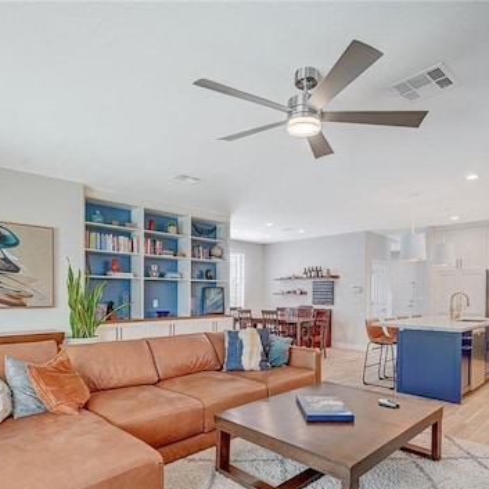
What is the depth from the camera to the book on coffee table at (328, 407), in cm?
231.4
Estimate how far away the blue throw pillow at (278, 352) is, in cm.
380.5
